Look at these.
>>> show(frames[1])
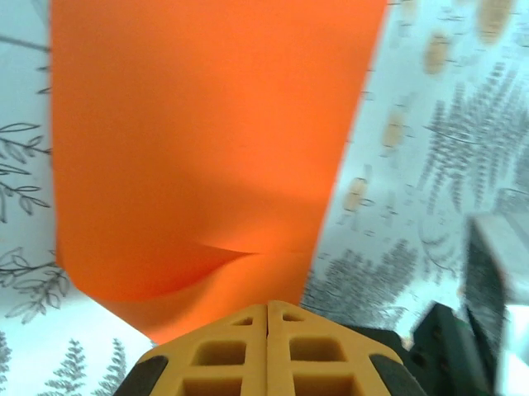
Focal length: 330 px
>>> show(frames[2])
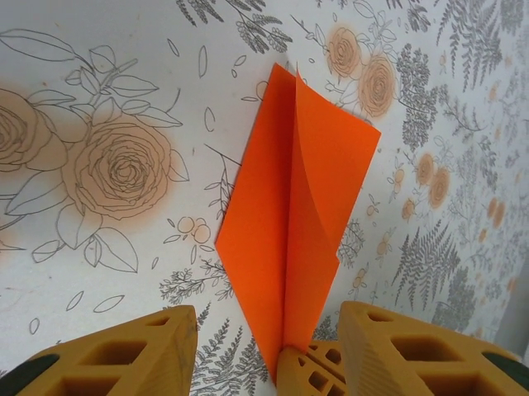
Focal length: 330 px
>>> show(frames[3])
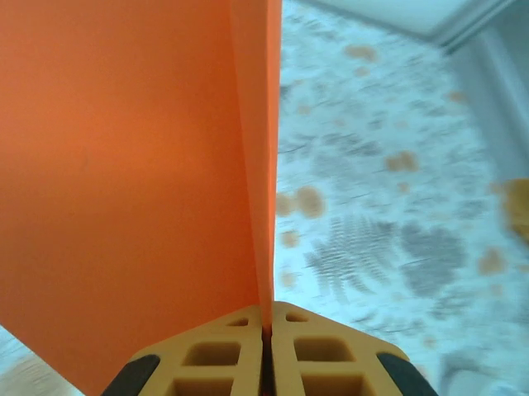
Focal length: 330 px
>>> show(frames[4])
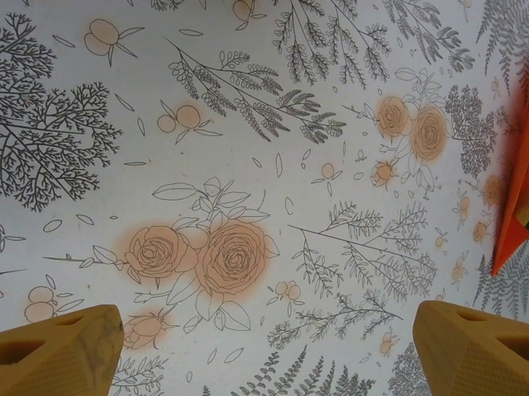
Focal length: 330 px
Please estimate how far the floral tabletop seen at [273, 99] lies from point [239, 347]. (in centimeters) A straight line from the floral tabletop seen at [273, 99] to point [239, 347] would be 14.1 centimetres long.
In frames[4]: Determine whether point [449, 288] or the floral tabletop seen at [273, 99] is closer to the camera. Depth-wise, of point [449, 288] and the floral tabletop seen at [273, 99], the nearer is the floral tabletop seen at [273, 99].
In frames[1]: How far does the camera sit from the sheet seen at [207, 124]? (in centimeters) Along the camera's viewing axis, the sheet seen at [207, 124] is 9.8 centimetres out.
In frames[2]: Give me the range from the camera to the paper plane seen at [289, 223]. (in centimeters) The paper plane seen at [289, 223] has a depth from the camera of 18.8 centimetres.
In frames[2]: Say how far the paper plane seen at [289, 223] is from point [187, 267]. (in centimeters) A string stretched from the paper plane seen at [289, 223] to point [187, 267] would measure 6.4 centimetres.
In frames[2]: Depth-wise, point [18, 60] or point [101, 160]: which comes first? Between point [101, 160] and point [18, 60], the nearer to the camera turns out to be point [18, 60].
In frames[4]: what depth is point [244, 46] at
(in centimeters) The camera sees point [244, 46] at a depth of 16.4 centimetres.
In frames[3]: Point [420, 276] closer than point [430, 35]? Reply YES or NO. YES
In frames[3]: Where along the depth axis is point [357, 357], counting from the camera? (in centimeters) The image puts point [357, 357] at a depth of 6.2 centimetres.
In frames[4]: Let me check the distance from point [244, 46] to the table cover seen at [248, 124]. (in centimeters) Measured point to point, point [244, 46] and the table cover seen at [248, 124] are 3.9 centimetres apart.
